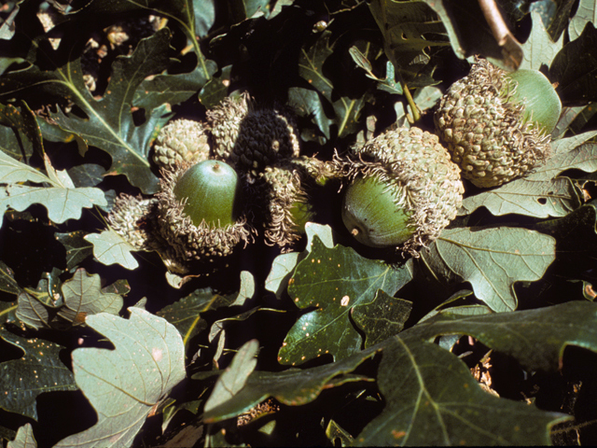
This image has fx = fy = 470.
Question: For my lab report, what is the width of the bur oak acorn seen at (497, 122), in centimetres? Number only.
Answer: 3.5

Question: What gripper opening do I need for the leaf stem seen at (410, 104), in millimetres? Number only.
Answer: 2

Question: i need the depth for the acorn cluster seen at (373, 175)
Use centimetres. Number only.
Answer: 14.1

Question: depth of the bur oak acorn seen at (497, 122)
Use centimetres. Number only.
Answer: 13.8

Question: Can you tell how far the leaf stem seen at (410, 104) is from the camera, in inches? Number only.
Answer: 6.1

